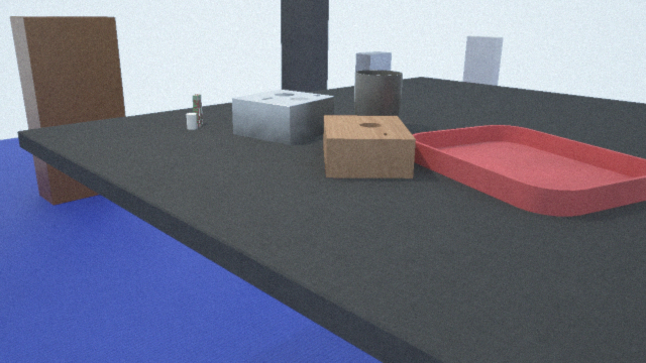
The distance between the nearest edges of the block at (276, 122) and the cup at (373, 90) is 3.4 centimetres.
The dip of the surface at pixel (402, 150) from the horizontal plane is 90 deg.
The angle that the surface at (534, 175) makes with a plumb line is 90 deg.
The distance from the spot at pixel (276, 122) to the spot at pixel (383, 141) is 22.9 centimetres.
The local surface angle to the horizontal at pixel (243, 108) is 90 deg.
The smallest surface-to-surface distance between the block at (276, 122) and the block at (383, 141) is 5.2 centimetres.
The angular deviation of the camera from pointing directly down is 72 deg.
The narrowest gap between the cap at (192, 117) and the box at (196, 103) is 0.7 centimetres.
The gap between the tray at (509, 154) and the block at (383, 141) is 1.1 centimetres.
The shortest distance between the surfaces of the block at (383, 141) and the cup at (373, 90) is 7.9 centimetres.
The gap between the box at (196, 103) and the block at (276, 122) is 8.5 centimetres.
